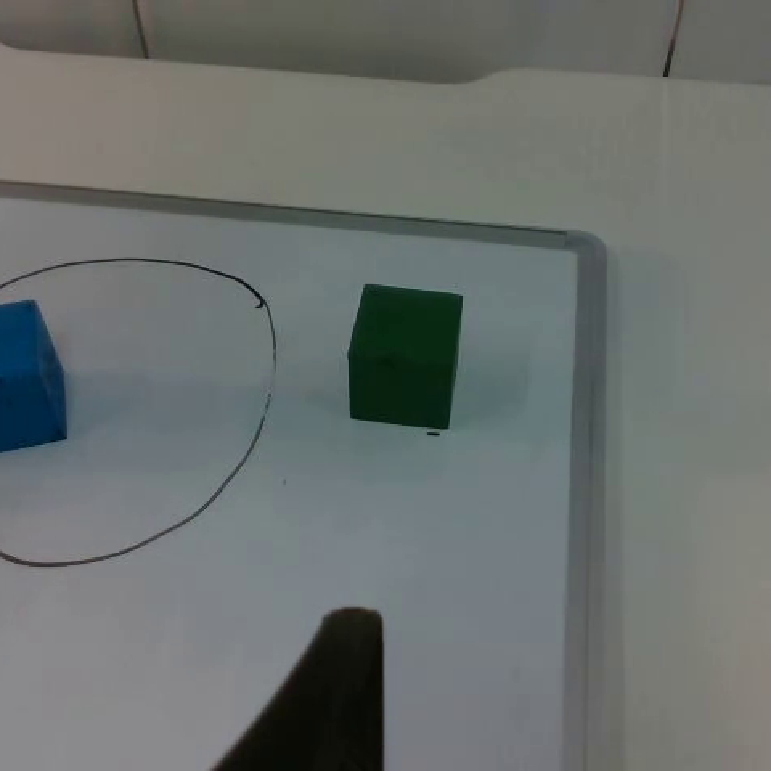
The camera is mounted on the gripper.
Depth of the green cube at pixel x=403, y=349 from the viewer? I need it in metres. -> Approximately 0.448 metres.
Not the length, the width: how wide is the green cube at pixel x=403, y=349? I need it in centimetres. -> 5.0 centimetres
